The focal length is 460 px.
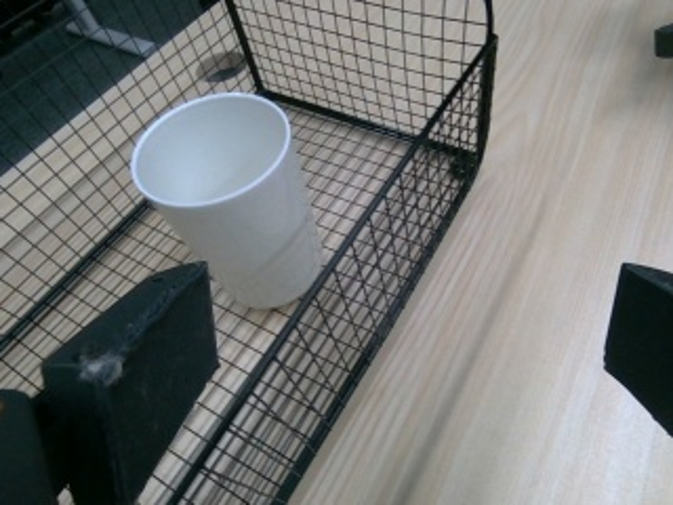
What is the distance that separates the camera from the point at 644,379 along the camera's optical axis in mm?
83

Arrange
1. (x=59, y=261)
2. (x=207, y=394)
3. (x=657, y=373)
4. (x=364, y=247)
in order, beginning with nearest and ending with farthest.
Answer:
(x=657, y=373)
(x=207, y=394)
(x=364, y=247)
(x=59, y=261)

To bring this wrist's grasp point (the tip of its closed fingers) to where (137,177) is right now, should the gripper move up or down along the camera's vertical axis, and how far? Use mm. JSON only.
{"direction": "up", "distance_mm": 40}

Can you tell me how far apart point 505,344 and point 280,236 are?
13.7 cm

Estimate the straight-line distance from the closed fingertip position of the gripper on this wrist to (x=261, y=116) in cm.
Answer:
14.9

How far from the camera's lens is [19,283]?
1.090 feet

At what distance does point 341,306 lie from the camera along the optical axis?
27.9 cm

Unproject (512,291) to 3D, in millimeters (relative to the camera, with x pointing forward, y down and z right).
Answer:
(266, 23, 105)

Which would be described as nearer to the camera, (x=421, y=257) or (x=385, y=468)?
(x=385, y=468)

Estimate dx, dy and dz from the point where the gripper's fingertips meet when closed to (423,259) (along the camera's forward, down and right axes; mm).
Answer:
(167, -3, 36)

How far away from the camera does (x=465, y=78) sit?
222 mm

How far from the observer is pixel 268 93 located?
0.400 m

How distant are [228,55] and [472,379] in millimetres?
383

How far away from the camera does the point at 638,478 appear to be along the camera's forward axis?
0.202m

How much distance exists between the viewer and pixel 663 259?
0.260m

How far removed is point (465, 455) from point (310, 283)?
0.418ft

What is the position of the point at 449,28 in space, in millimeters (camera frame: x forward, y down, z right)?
(429, -215, 108)

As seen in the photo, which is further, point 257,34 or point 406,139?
point 257,34

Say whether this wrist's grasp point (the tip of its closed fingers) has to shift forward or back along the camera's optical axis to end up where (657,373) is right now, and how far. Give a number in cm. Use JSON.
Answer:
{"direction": "back", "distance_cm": 3.2}

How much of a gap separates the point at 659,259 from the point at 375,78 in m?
0.264

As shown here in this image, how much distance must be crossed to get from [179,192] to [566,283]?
22.5 cm

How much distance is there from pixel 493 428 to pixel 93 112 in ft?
1.405

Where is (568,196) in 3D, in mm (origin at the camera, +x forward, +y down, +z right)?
(298, -38, 158)

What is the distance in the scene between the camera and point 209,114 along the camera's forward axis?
0.768 ft

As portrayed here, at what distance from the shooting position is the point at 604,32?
0.390 m

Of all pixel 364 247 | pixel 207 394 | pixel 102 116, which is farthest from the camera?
pixel 102 116

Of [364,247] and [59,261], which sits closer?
[364,247]
